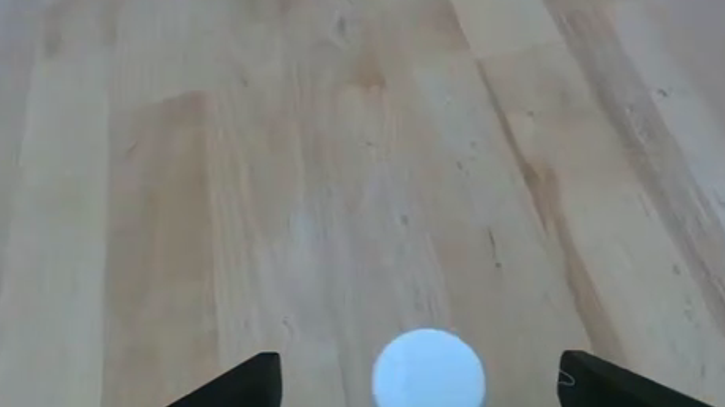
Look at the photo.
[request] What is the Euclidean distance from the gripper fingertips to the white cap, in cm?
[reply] 0.6 cm
